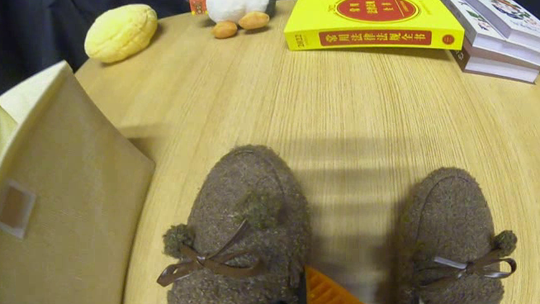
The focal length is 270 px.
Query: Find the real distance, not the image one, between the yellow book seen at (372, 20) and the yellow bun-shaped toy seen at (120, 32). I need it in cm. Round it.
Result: 46
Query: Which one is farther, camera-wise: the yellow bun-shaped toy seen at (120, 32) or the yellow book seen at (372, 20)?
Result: yellow bun-shaped toy
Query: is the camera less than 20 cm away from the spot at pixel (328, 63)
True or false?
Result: false
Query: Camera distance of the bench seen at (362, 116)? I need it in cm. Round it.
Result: 29
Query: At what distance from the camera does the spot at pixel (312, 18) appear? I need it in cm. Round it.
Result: 36
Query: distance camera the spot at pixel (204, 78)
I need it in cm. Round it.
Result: 39
